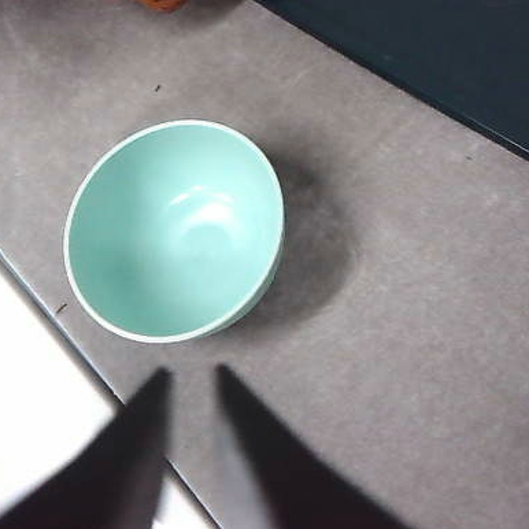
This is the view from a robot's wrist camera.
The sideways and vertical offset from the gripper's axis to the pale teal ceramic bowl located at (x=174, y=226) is 1.0 cm to the left and 5.5 cm down.
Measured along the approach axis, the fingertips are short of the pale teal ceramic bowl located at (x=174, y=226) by 24.3 cm.
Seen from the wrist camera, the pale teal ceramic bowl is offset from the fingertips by 1.0 cm to the left.
